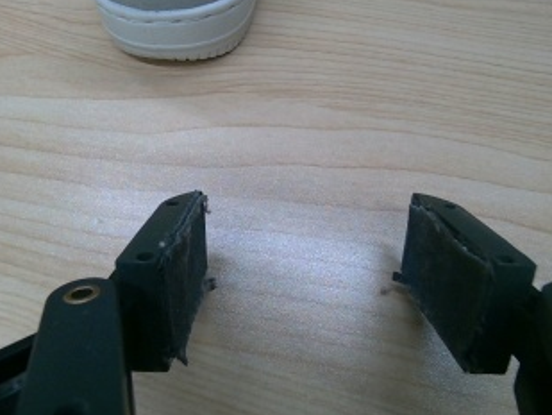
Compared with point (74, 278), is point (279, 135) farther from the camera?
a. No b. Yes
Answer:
b
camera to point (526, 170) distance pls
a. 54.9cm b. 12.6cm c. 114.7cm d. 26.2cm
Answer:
b
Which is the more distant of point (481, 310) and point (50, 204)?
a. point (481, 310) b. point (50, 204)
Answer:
b
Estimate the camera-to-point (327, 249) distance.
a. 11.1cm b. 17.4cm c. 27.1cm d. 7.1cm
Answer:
a
